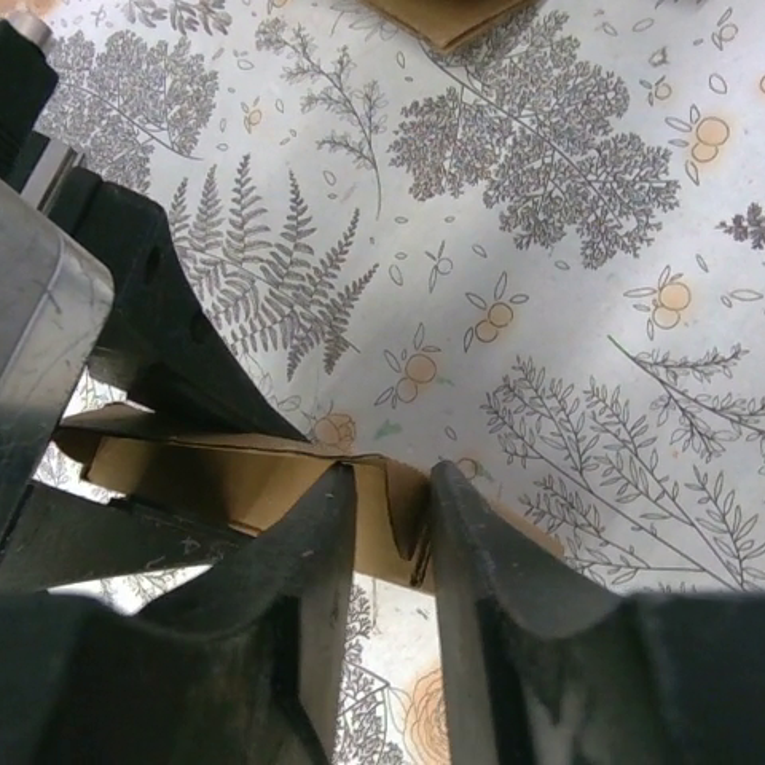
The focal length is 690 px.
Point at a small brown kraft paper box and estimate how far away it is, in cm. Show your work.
Position in the image: (236, 478)
Endpoints: (238, 529), (268, 437)
Span in the image = √((268 − 238)² + (529 − 437)²) = 97 px
Physical span ≈ 2.5 cm
Distance = focal length × physical span ÷ span in the image = 690 × 2.5 ÷ 97 = 17.8 cm
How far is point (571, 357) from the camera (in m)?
0.244
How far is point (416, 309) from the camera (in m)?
0.274
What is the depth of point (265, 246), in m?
0.311
